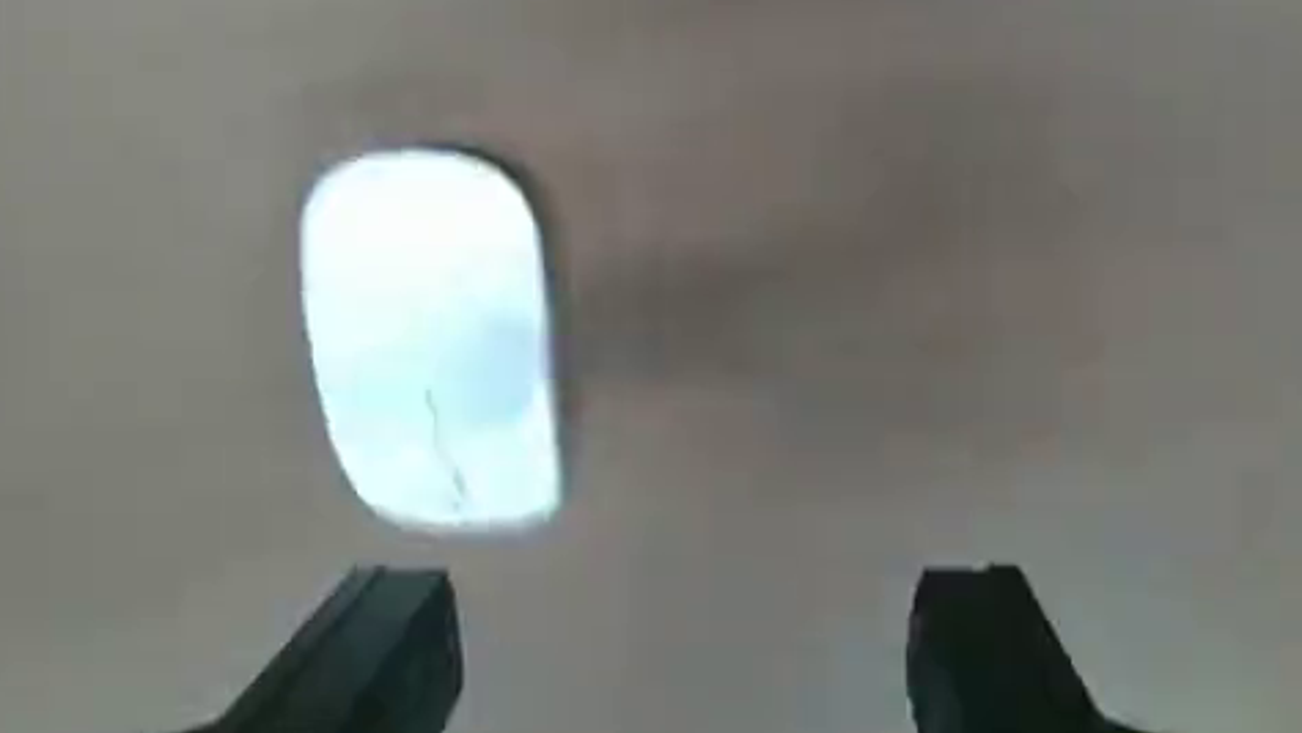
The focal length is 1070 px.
1. Tell me if the mouse would slide into a 0.1 meters opening without touching the sides. (yes/no)
Yes.
2. Distance of the mouse from the lens, in metres? Digits only.
0.264
